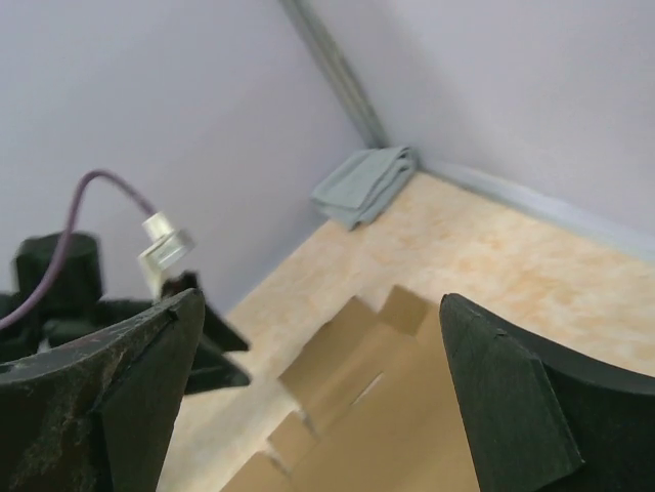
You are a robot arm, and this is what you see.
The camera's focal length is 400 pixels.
the cardboard at pixel (381, 427) lateral side vs the fingertips	right
forward gap from the gripper tips along the gripper's axis to the cardboard at pixel (381, 427)	7 cm
